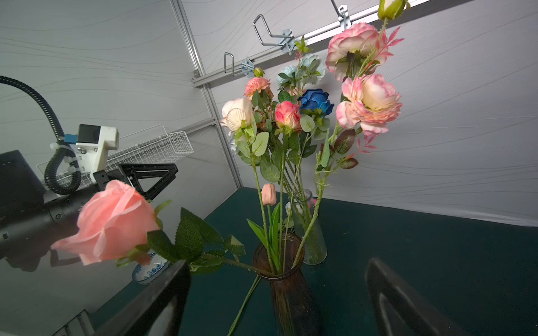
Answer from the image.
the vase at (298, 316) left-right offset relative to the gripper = Right: 1.7 in
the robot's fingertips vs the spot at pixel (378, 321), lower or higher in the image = Higher
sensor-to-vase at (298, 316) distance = 14.4 in
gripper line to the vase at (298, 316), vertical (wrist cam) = Down: 12.7 in
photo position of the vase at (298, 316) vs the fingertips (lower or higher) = Lower
